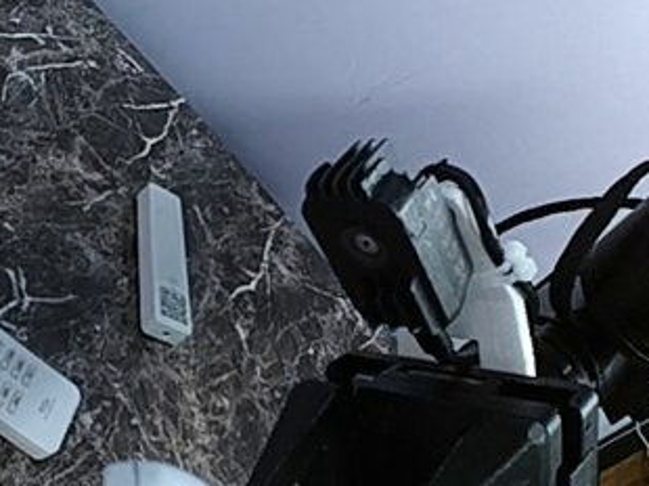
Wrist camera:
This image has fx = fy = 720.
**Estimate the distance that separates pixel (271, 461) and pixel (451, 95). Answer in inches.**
Estimated: 25 in.

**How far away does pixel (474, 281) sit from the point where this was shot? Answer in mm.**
I'd say 215 mm.

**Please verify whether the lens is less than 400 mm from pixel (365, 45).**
no

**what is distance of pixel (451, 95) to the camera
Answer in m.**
Maybe 0.80 m.

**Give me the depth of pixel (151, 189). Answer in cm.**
About 60 cm from the camera.

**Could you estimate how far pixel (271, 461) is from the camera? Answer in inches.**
It's 9 in away.

